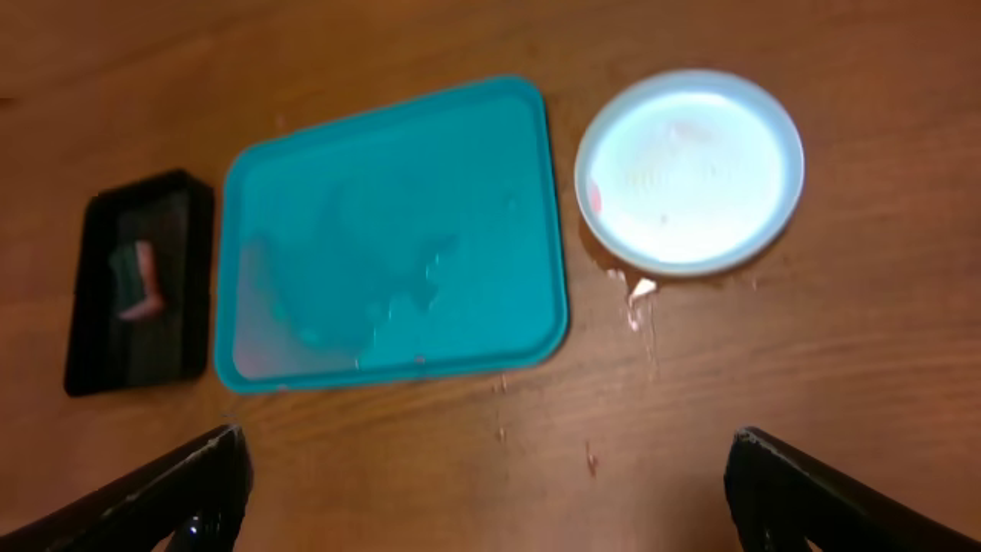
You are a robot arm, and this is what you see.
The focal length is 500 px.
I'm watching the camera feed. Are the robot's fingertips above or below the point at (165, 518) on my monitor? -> Above.
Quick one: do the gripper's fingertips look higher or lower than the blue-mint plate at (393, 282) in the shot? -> Lower.
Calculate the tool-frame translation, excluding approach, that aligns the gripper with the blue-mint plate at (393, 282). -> Left: 10.1 cm / down: 15.7 cm.
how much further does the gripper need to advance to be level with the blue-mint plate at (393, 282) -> 40.4 cm.
